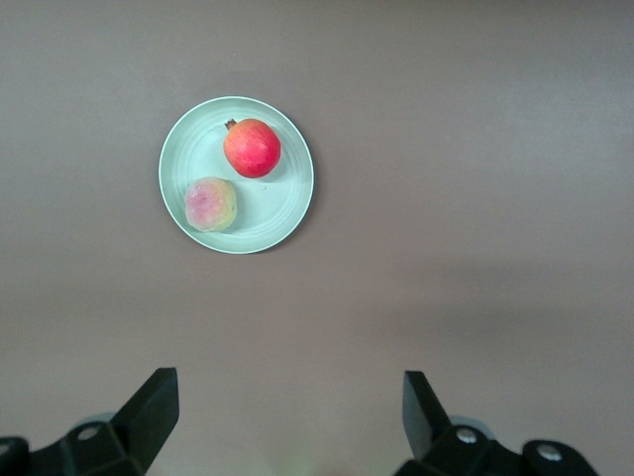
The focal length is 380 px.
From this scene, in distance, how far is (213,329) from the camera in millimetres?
625

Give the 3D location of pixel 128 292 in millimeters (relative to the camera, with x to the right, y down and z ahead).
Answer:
(-309, 85, 617)

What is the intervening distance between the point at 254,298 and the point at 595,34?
63.2 centimetres

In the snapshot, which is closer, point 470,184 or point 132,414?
point 132,414

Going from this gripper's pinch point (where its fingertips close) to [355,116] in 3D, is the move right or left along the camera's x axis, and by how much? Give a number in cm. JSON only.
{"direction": "right", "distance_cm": 6.3}

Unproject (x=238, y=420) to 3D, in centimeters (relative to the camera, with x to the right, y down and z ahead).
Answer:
(-13.9, 31.0, 65.2)

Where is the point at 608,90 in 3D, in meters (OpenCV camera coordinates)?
(0.419, -0.216, 0.550)

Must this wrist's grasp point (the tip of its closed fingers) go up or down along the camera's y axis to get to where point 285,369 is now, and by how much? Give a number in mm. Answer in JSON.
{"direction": "down", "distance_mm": 155}

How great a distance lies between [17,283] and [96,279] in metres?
0.132

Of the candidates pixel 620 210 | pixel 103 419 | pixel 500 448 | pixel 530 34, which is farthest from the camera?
pixel 103 419

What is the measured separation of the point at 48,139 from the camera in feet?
1.897

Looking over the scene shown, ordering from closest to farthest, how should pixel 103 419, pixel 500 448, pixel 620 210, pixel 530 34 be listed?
pixel 500 448
pixel 530 34
pixel 620 210
pixel 103 419

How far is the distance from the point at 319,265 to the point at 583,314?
0.432 meters

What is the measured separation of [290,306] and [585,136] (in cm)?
51.5

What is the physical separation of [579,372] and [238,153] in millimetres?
641

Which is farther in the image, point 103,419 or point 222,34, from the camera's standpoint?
point 103,419

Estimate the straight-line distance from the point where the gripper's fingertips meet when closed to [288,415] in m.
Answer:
0.541

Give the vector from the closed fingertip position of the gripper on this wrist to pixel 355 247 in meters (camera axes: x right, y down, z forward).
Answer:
(0.066, -0.048, 0.433)

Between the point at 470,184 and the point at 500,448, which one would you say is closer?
the point at 500,448

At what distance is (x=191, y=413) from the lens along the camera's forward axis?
65.1cm

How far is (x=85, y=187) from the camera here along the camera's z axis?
1.935ft

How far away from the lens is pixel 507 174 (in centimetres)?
57.4

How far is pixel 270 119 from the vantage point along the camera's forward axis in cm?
55.4

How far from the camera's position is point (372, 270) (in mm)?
603

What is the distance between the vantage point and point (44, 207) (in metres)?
0.596

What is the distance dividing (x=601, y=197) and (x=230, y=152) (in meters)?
0.554

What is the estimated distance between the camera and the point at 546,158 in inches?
22.38
